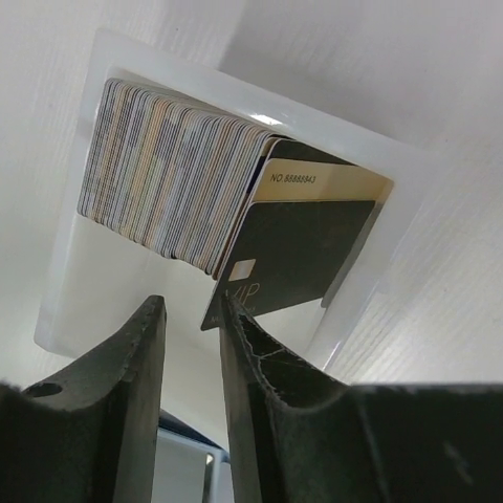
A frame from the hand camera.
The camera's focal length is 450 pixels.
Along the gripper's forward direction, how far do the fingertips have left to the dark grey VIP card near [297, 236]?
0.027 m
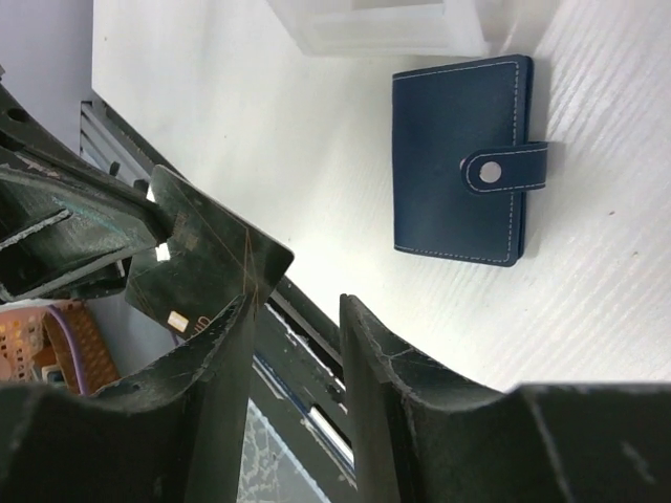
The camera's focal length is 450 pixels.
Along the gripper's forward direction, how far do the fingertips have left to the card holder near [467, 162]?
0.083 m
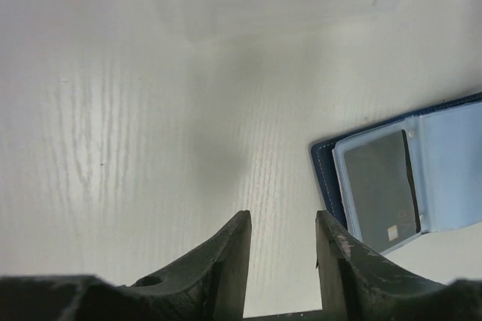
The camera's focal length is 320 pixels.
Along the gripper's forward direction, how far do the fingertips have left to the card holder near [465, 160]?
0.087 m
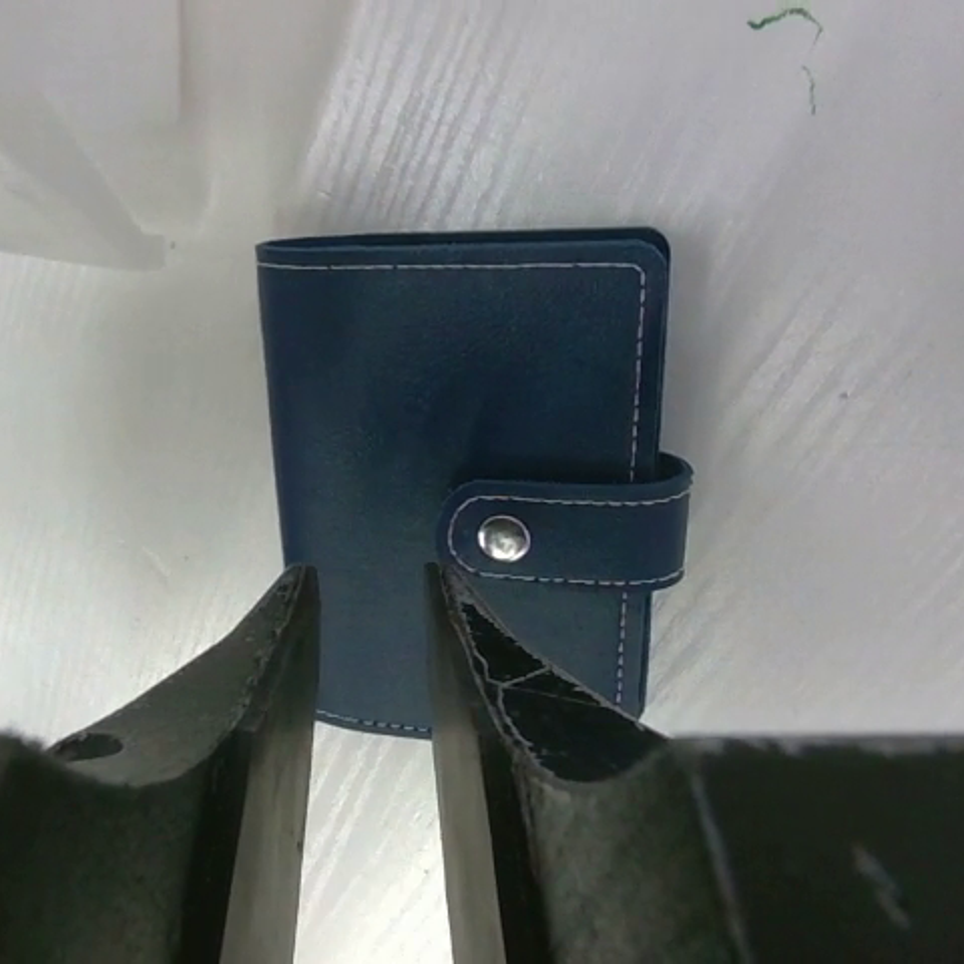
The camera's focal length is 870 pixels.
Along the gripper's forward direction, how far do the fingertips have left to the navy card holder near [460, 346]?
0.034 m
